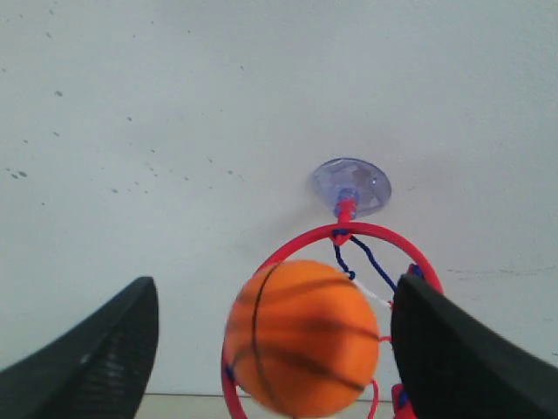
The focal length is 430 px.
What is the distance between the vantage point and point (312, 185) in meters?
0.228

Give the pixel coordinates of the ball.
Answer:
(303, 335)

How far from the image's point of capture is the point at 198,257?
1.003 ft

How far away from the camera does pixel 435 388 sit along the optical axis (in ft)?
0.313

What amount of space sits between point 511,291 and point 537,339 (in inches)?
1.89

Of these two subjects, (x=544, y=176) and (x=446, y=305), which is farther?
(x=544, y=176)

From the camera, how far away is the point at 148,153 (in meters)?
0.248

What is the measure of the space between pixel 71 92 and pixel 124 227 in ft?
0.351

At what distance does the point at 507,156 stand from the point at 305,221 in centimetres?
10.8

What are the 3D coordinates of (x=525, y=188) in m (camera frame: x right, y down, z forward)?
(0.110, -0.002, 0.192)

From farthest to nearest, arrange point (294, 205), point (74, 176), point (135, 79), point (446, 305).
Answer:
point (74, 176) → point (294, 205) → point (135, 79) → point (446, 305)

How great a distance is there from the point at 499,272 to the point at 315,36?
0.519 ft

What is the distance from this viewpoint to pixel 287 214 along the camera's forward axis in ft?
0.815

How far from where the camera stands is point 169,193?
26.7 centimetres

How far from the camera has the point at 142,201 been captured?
11.04 inches

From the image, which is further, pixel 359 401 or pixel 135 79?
pixel 359 401

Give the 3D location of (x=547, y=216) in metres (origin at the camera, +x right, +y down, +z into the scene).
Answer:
(0.123, 0.011, 0.199)

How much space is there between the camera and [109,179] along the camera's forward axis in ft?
0.902
